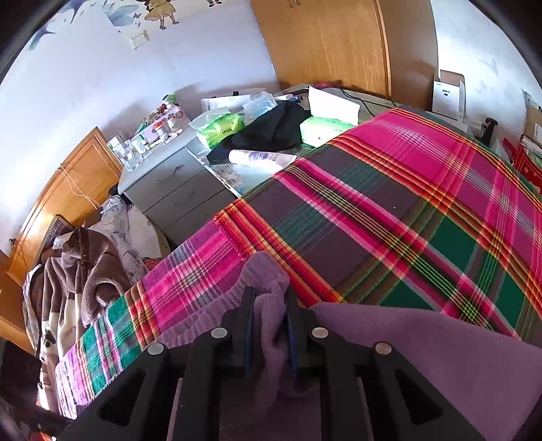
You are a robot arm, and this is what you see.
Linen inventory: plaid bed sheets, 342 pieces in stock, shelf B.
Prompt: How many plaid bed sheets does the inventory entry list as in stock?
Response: The entry lists 342 pieces in stock.

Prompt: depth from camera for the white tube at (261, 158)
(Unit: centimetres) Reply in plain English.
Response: 41.9 cm.

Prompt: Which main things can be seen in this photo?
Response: A plaid sheet on a bed, a purple fabric item, a black gripper, a grey drawer unit and a cluttered surface are in view.

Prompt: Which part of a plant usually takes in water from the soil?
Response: The roots usually take in water from the soil.

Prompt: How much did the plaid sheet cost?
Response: The photo doesn't show what the plaid sheet cost, so I can't tell.

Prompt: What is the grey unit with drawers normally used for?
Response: Storing small belongings

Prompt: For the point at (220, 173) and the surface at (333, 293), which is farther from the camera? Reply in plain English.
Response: I think the point at (220, 173).

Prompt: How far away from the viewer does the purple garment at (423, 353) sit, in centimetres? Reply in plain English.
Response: The camera is 8.1 cm from the purple garment at (423, 353).

